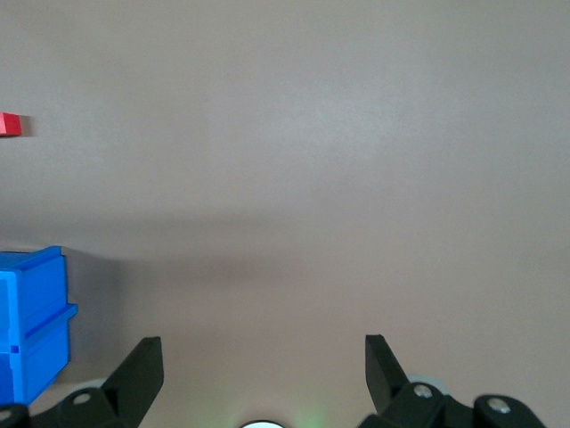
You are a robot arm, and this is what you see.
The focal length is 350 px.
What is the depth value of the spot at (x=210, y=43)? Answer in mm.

599

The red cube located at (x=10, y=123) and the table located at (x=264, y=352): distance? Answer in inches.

24.8

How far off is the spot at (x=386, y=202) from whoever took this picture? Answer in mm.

644

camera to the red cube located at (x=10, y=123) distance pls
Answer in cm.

60.2

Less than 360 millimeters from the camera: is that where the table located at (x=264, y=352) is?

No

